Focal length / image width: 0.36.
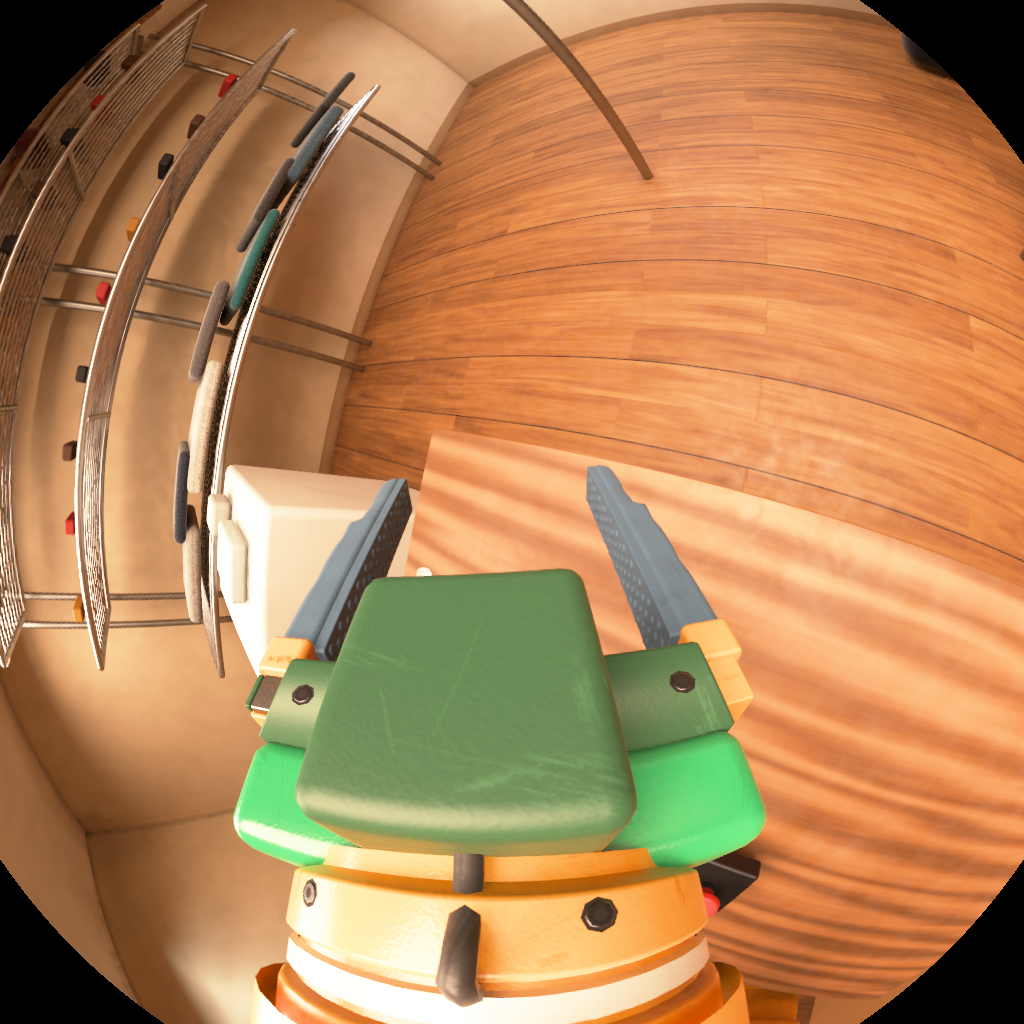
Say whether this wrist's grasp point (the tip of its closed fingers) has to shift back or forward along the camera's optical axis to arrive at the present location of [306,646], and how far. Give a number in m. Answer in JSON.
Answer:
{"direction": "back", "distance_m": 0.093}

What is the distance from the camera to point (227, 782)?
1960 millimetres

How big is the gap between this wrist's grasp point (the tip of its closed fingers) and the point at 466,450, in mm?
358

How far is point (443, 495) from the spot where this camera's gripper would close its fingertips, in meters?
0.382

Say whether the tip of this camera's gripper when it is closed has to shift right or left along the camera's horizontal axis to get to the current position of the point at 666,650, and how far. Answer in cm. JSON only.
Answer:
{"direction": "right", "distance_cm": 3.5}

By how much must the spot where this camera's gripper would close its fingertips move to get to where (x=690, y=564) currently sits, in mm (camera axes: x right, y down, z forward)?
(178, 61, 160)

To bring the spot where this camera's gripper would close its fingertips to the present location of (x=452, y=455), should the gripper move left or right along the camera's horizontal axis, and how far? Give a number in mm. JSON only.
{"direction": "left", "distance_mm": 79}

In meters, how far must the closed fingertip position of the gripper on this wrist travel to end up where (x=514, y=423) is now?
1.289

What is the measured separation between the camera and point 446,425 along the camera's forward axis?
5.416 feet

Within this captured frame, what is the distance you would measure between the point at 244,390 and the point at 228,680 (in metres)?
2.044

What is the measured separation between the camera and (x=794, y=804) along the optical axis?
221mm

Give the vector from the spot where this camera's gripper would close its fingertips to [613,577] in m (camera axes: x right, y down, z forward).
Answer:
(0.113, 0.079, 0.209)

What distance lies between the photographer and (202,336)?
989 mm

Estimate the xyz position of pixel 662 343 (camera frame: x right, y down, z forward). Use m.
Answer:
(0.489, -0.548, 1.060)

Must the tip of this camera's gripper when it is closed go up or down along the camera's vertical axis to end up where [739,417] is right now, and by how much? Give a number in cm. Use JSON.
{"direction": "up", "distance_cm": 26.3}

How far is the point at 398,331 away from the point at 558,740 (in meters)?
2.331

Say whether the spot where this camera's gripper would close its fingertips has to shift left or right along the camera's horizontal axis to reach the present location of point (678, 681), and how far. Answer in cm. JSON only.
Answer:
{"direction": "right", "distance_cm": 3.5}

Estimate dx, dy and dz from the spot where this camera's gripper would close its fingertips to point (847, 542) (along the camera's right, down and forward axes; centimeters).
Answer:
(30.3, 3.8, 6.6)

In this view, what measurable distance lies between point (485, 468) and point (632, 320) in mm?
981

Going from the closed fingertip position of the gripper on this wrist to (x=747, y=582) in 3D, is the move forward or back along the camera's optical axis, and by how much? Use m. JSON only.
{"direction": "forward", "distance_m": 0.125}
